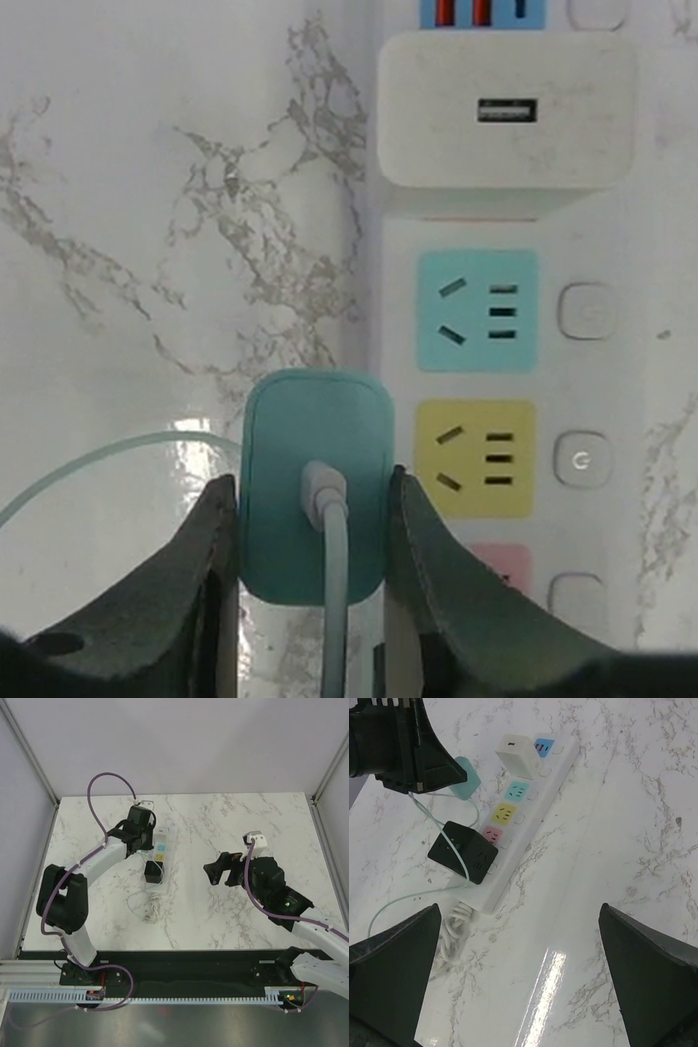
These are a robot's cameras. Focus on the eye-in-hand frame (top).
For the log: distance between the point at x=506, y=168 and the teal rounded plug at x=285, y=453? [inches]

Straight line: 3.0 in.

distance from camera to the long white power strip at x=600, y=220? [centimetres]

Looks like 21.9 cm.

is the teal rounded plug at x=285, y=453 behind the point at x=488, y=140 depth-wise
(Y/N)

N.

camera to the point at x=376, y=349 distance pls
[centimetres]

Roughly 24.8 cm from the viewpoint.

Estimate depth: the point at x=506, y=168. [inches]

Around 6.4 in.

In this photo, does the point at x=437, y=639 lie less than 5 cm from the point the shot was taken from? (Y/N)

N.

